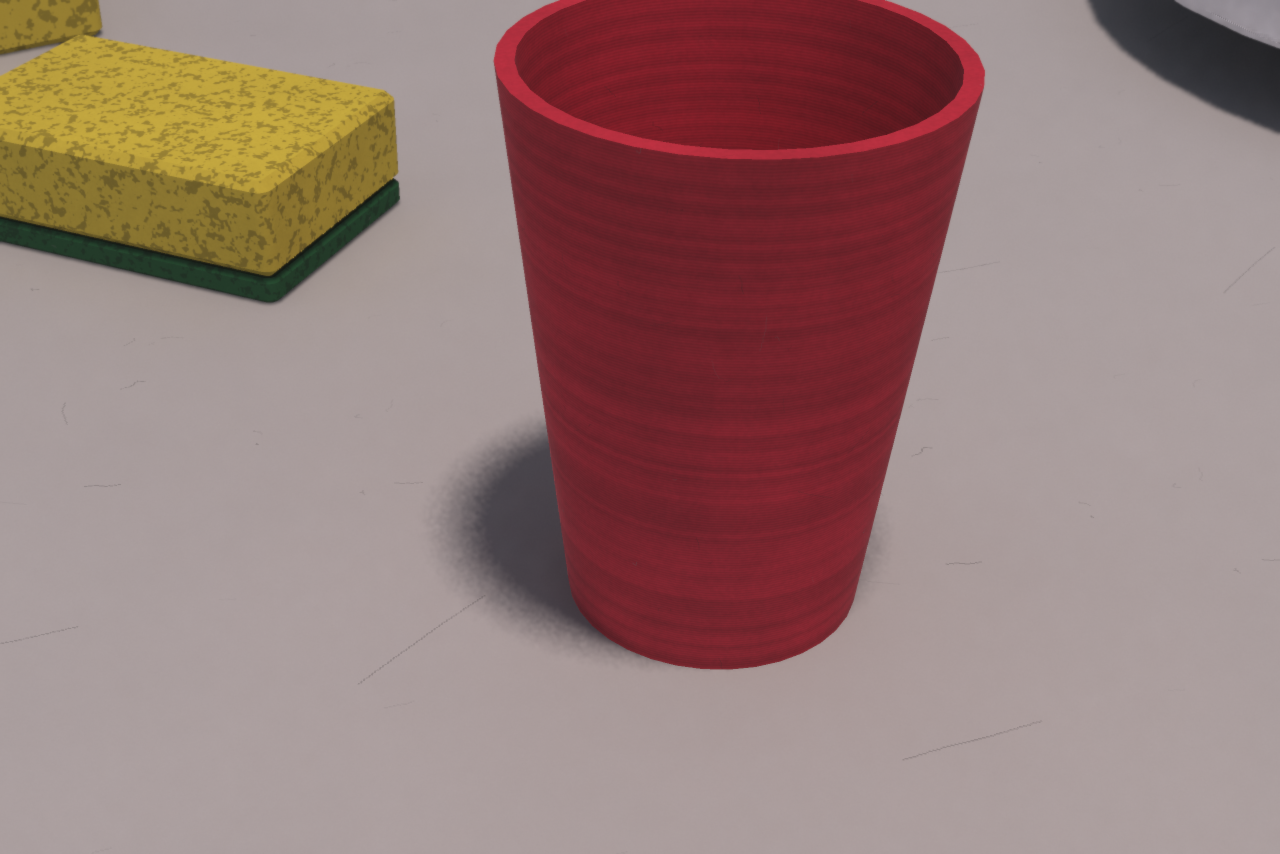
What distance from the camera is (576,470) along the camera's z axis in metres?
0.281

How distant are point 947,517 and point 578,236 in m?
0.111

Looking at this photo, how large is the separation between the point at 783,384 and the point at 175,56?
0.780 ft

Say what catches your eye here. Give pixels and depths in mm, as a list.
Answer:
- sponge (190, 164): 384 mm

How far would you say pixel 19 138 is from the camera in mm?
396

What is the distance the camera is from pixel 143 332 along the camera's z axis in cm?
38.1

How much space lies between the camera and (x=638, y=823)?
263 mm

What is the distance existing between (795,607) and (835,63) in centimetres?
8.8

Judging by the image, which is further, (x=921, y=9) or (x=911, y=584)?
(x=921, y=9)

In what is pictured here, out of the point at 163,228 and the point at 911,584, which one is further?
the point at 163,228

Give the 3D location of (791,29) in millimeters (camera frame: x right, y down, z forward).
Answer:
(24, -64, 291)

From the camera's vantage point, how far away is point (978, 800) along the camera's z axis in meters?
0.269

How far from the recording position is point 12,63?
1.657 ft

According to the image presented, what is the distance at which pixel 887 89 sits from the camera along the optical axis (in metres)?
0.285

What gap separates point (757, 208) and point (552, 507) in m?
0.107

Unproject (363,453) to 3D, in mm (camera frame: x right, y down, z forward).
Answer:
(-53, 5, 344)

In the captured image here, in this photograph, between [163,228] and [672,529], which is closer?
[672,529]

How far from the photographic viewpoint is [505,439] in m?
0.349
